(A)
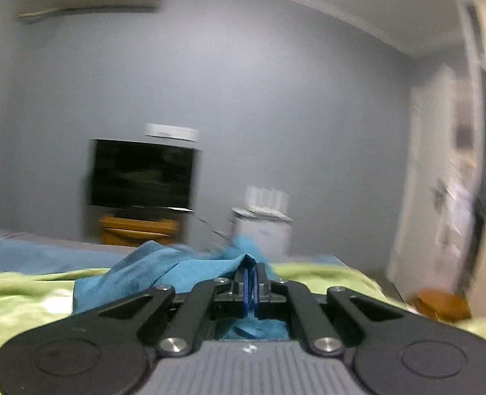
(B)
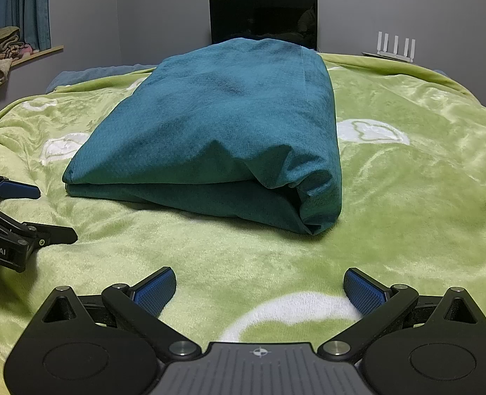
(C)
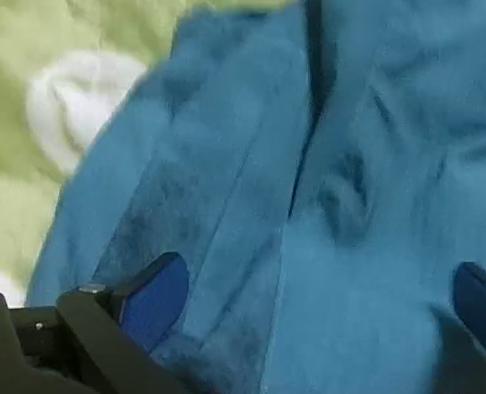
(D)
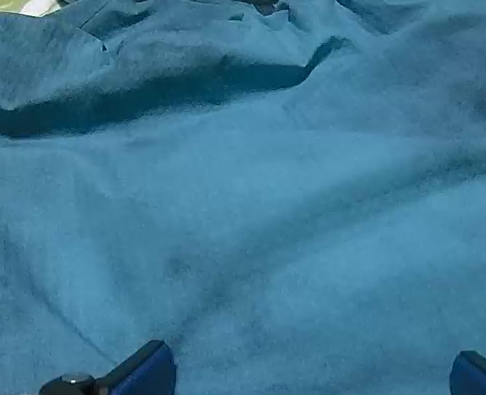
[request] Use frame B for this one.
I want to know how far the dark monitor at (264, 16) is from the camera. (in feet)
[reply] roughly 5.3 ft
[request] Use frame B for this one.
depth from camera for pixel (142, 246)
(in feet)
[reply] roughly 0.6 ft
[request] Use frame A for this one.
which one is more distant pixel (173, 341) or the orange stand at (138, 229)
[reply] the orange stand at (138, 229)
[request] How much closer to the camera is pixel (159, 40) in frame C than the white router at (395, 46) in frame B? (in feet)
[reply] 3.7 ft
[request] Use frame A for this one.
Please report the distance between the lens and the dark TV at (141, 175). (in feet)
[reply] roughly 5.7 ft
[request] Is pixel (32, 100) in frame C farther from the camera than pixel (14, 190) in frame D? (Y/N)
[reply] Y
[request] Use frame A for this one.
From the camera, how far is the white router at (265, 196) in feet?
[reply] roughly 6.7 ft
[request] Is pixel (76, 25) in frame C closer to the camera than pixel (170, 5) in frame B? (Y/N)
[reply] Y
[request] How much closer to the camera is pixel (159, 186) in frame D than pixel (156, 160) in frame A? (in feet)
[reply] 5.0 ft
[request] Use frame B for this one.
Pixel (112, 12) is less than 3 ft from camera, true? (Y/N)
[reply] N
